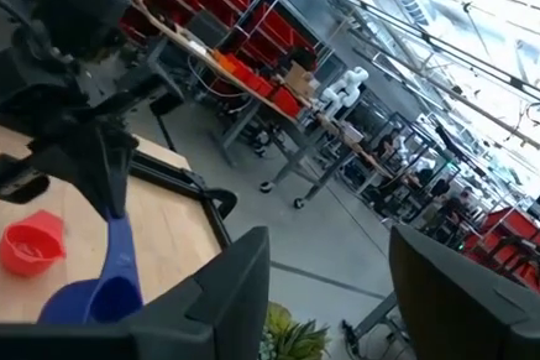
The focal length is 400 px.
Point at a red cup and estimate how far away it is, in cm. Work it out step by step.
Position in the image: (31, 250)
Opposite edges: (0, 260), (62, 231)
Size in the image = sqrt((62 - 0)^2 + (260 - 231)^2) = 68 px
True size: about 7.1 cm
Depth = focal length * true size / size in the image = 400 * 7.1 / 68 = 41.8 cm
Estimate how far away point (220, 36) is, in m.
3.946
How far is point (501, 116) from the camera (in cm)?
481.7
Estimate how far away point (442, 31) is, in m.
5.241
